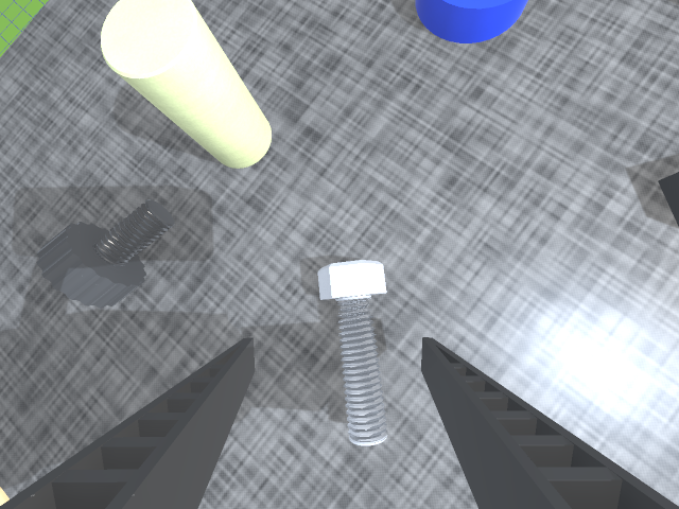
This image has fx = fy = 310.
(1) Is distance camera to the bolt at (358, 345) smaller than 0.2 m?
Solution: Yep.
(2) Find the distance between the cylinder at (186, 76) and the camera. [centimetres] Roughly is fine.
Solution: 10 cm.
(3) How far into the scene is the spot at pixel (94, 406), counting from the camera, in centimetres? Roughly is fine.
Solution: 16 cm.
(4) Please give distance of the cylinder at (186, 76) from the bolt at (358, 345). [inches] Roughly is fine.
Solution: 4 in.
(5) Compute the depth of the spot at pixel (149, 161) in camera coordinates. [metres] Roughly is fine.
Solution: 0.17 m.
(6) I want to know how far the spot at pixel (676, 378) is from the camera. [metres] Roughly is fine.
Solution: 0.12 m.
